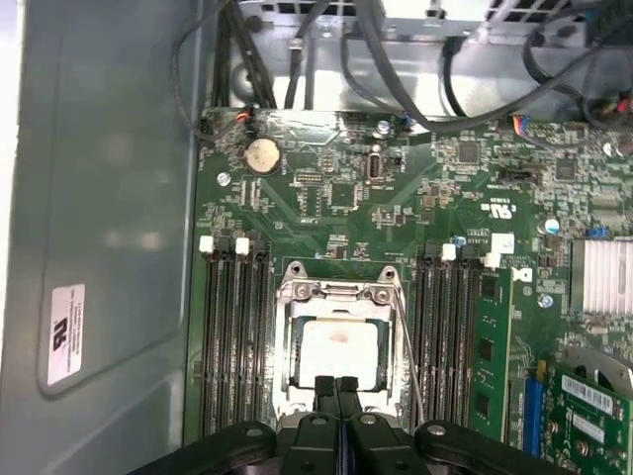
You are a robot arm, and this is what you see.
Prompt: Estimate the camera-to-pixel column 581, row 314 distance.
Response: ~0.228 meters

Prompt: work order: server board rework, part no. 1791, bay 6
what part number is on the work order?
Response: the part number is 1791.

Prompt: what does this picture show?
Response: it shows a green computer motherboard inside a metal case, with a black gripper reaching in from the bottom edge.

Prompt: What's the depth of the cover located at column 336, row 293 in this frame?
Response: ~0.228 meters

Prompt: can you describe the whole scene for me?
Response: a green circuit board sits in a grey metal case, with a cpu socket in the middle and banks of black memory slots on both sides of it. dark cables run across the top, and there's a silver heatsink over on the right. a black gripper pokes in from the bottom, near the socket.

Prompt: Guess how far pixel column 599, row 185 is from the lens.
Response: ~0.231 meters

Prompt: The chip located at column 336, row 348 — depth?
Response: ~0.224 meters

